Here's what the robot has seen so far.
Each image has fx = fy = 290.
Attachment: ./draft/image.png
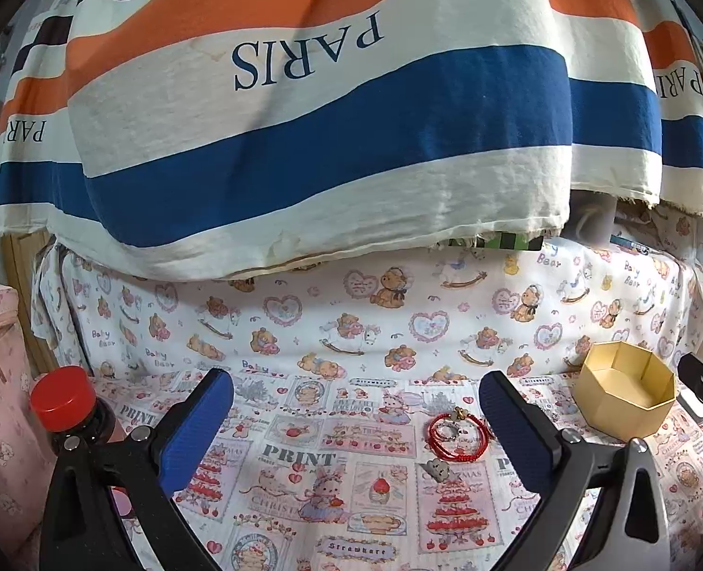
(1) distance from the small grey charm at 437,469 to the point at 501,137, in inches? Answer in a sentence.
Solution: They're about 8.1 inches apart.
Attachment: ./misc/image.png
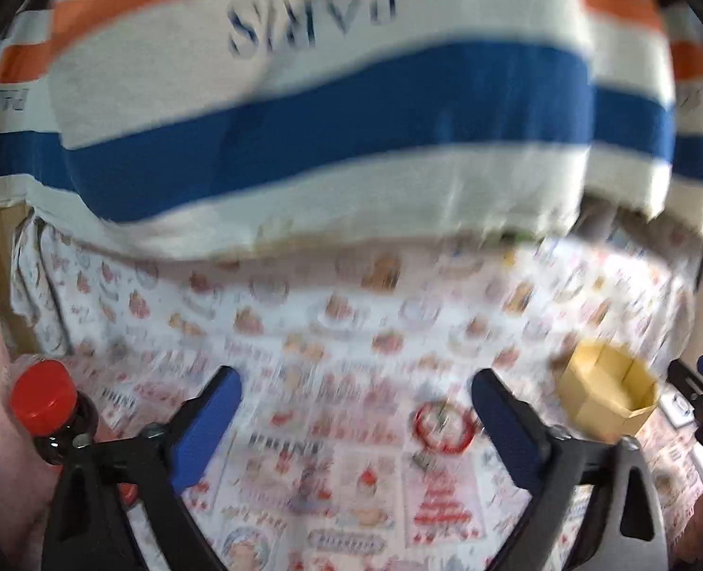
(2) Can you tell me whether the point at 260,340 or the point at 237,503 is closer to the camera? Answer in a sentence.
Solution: I'd say the point at 237,503.
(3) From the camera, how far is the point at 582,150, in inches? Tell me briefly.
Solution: Roughly 4.3 inches from the viewpoint.
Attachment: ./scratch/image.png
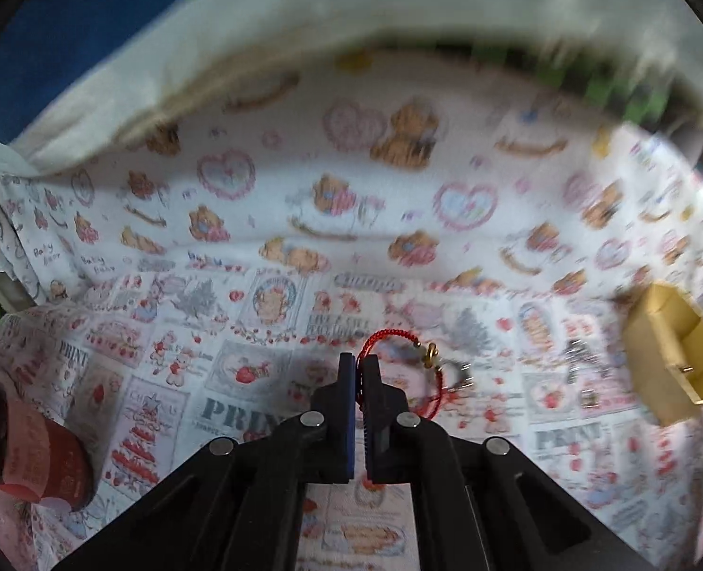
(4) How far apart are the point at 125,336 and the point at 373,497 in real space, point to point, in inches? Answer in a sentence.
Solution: It's about 7.2 inches.
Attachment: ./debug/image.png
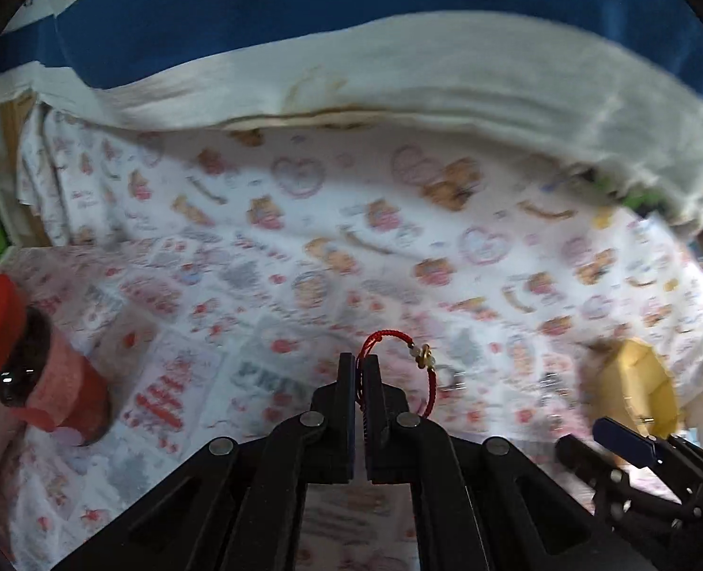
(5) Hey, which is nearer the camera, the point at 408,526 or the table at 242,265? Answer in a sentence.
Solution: The point at 408,526 is in front.
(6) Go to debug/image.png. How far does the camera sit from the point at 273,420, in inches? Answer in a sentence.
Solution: I'd say 5.5 inches.
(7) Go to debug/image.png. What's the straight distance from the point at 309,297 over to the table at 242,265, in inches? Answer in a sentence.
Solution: I get 2.4 inches.
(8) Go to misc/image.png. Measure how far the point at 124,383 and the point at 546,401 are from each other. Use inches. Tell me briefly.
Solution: About 16.2 inches apart.
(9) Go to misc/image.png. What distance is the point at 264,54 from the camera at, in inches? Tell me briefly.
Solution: 5.1 inches from the camera.
